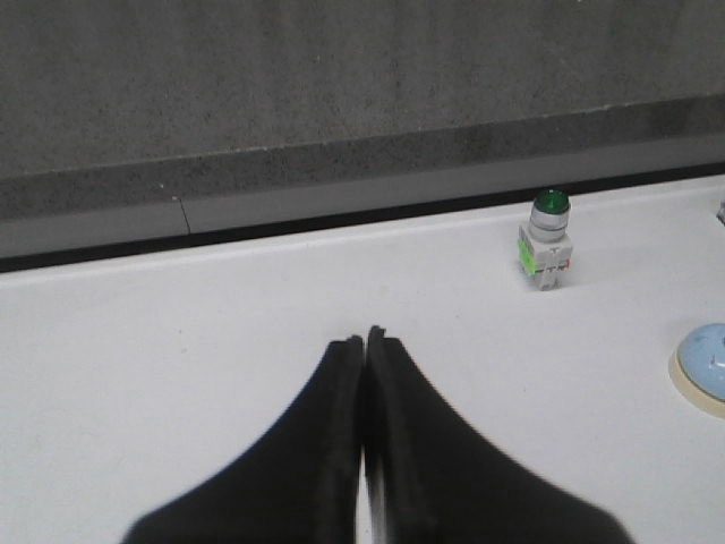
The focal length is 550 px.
Looking through the camera, the point at (257, 45) is about 61.4 cm away.
Looking through the camera, the point at (631, 428) is about 36.1 cm away.
Looking through the camera, the point at (562, 163) is about 52.8 cm away.
Looking through the camera, the point at (177, 49) is about 61.2 cm away.
